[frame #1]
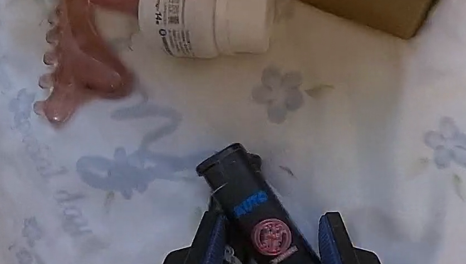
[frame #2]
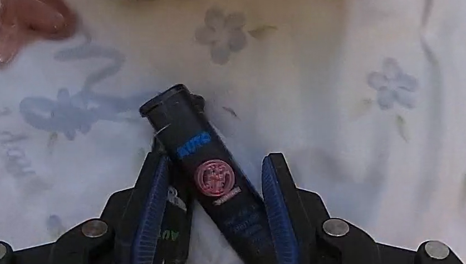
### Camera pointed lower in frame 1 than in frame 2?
no

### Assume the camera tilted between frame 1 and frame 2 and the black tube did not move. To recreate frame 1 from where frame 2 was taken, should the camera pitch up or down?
up

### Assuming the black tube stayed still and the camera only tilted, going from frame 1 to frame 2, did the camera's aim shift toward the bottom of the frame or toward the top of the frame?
toward the bottom of the frame

